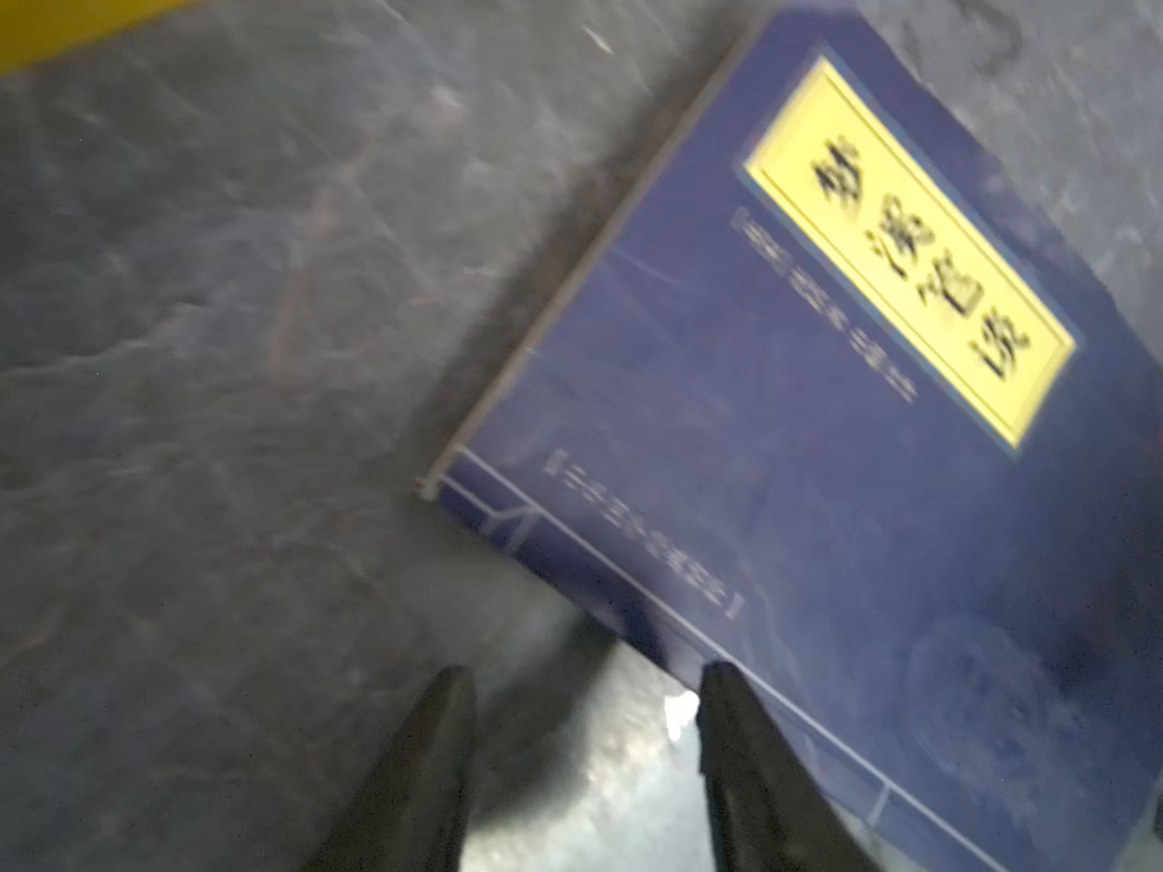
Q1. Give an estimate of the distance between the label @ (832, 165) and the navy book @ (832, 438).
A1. 0.06 m.

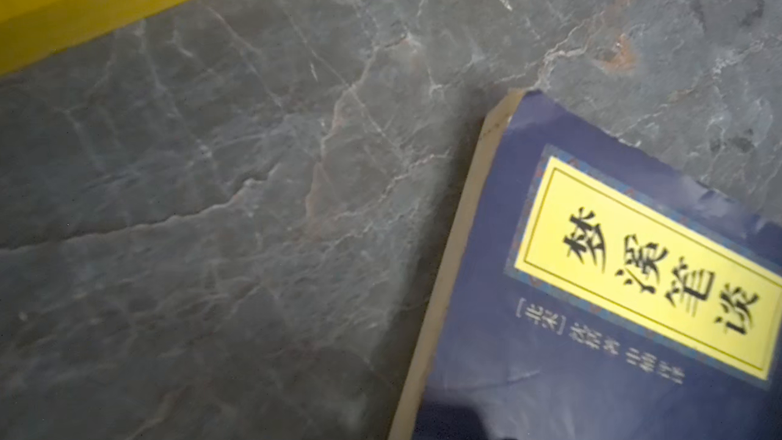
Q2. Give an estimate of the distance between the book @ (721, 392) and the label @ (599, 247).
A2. 0.05 m.

